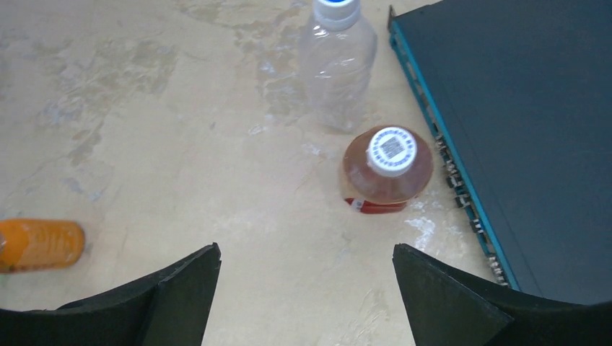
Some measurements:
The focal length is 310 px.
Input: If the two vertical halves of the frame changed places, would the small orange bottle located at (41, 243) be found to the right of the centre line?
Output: Yes
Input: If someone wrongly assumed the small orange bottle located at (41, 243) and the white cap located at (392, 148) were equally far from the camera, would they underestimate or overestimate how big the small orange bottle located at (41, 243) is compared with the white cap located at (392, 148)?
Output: Underestimate
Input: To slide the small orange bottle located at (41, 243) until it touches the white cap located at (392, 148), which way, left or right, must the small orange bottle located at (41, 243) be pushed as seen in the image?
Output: Right
